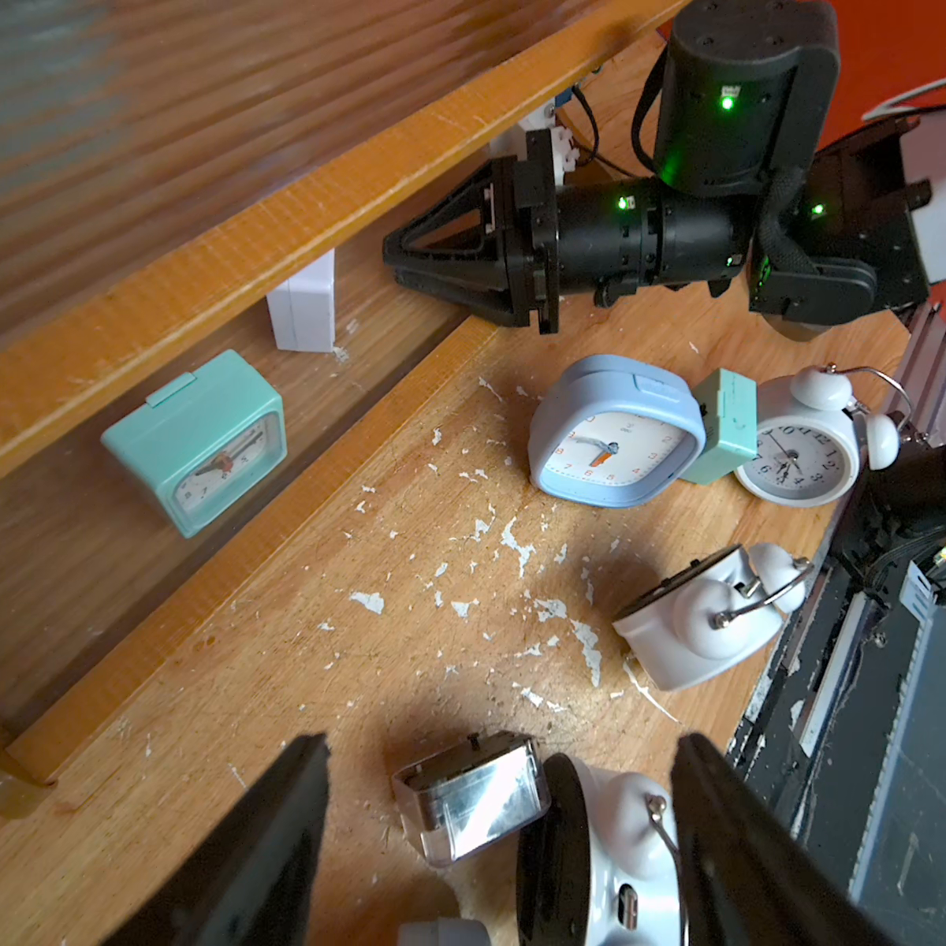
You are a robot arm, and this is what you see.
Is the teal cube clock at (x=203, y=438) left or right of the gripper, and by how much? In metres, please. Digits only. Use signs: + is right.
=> -0.112
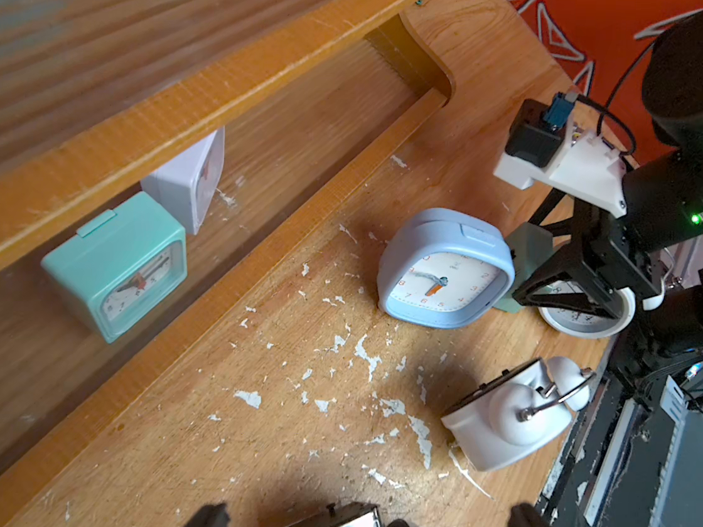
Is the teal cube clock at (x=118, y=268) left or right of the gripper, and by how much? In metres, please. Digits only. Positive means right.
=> -0.118
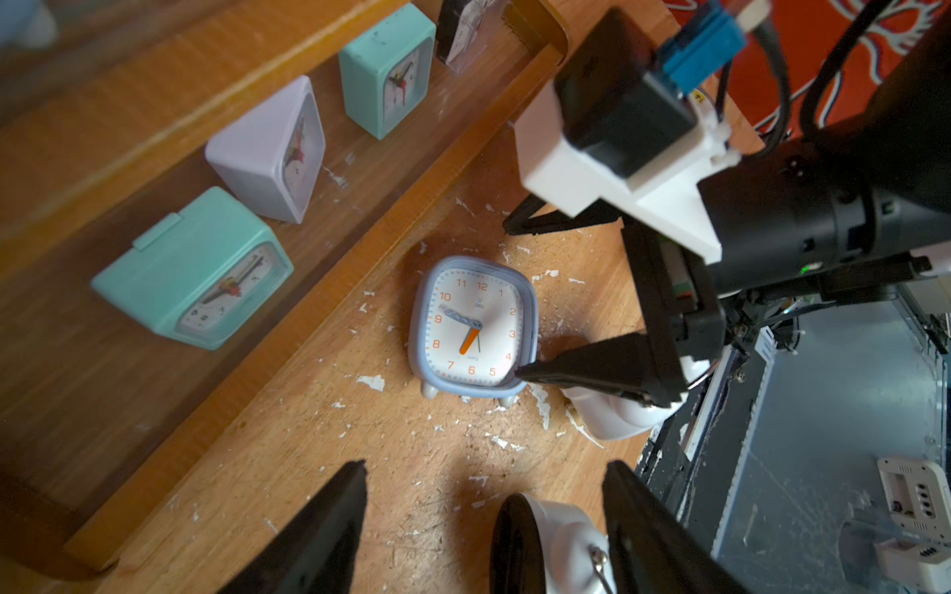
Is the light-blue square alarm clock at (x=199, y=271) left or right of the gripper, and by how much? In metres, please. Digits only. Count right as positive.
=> -0.119
